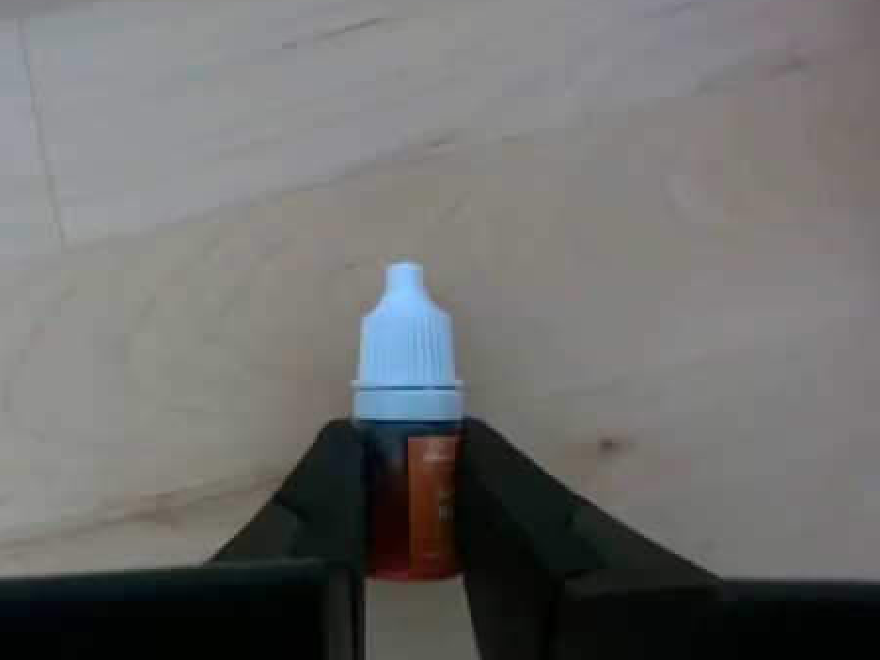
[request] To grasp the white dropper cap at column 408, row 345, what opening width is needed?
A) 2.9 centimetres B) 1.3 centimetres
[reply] B) 1.3 centimetres
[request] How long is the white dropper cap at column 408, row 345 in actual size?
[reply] 2.4 centimetres
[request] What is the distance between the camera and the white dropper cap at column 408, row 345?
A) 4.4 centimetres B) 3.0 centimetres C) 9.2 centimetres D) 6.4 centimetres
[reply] C) 9.2 centimetres
